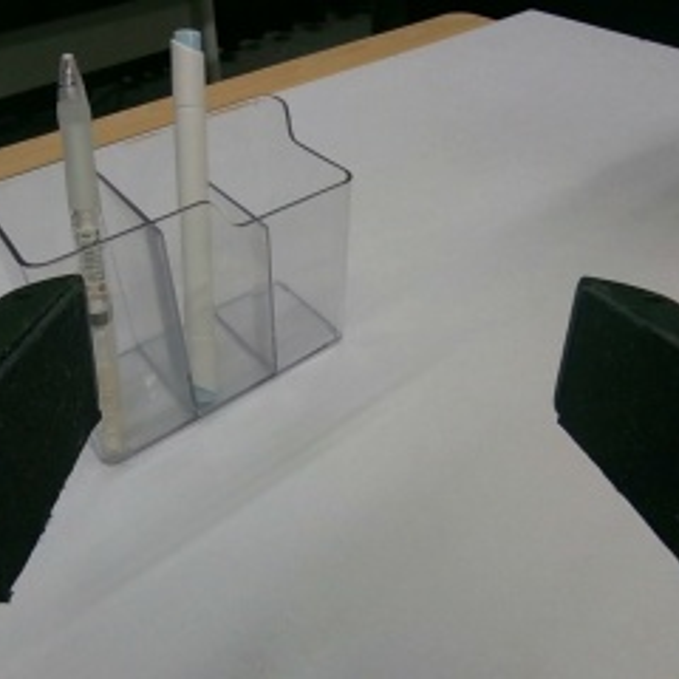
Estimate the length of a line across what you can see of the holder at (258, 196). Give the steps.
Actual span: about 12.5 cm
Opposite edges: (221, 404), (224, 110)
Apparent span = sqrt((224 - 221)^2 + (404 - 110)^2) = 294 px
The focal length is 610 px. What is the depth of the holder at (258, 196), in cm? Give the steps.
Depth = focal length * actual span / apparent span = 610 * 12.5 / 294 = 25.9 cm
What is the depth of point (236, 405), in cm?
27.0
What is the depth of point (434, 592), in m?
0.205
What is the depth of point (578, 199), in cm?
38.1
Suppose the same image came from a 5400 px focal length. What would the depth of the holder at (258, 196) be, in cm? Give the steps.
Depth = focal length * actual span / apparent span = 5400 * 12.5 / 294 = 229.6 cm
